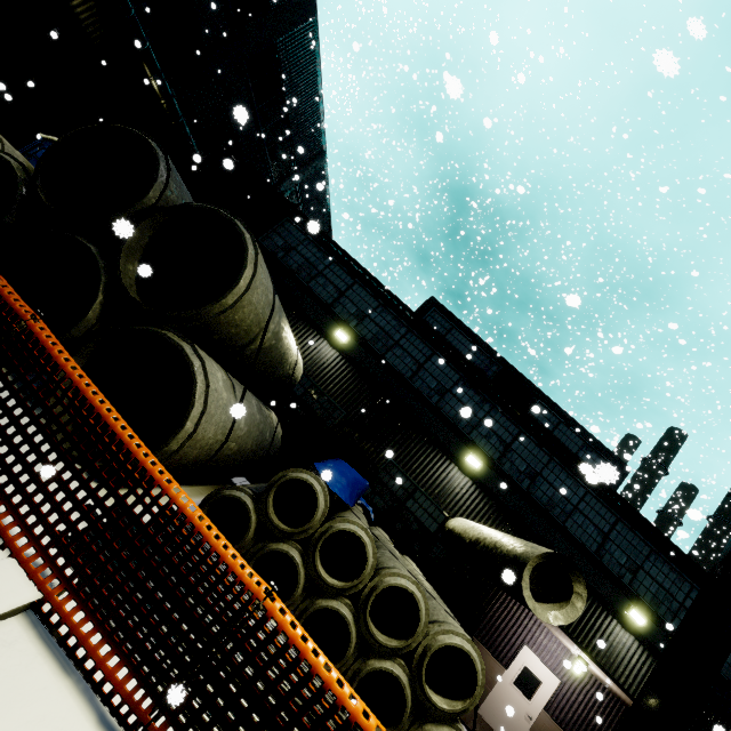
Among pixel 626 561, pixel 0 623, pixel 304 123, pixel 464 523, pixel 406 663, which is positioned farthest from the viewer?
pixel 304 123

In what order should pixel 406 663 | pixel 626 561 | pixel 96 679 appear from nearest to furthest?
pixel 96 679, pixel 406 663, pixel 626 561

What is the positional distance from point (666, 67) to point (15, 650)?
199 inches

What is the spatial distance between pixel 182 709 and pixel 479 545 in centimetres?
703

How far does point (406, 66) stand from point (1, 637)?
546 inches

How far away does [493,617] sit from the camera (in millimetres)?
12211

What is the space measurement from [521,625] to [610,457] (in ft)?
24.3

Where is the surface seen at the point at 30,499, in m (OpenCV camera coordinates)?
(-2.50, 1.00, 2.72)

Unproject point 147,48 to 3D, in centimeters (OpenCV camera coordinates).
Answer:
(-692, -1007, 1162)

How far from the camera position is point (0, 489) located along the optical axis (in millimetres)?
2740

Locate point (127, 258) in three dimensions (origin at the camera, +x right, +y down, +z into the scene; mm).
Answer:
(-3497, -1568, 5367)

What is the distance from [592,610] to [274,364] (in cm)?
1145

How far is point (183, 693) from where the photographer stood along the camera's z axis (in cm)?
243

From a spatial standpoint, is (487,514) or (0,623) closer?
(0,623)

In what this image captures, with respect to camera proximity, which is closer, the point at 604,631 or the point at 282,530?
the point at 282,530

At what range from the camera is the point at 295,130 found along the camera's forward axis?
20.4 metres

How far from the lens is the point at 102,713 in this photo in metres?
2.43

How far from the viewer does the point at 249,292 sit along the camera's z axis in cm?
533

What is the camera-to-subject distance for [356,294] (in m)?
13.4

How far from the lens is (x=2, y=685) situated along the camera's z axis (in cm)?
211

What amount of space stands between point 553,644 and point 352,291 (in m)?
13.7

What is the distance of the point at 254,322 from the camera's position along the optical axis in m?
6.00

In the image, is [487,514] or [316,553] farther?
[487,514]
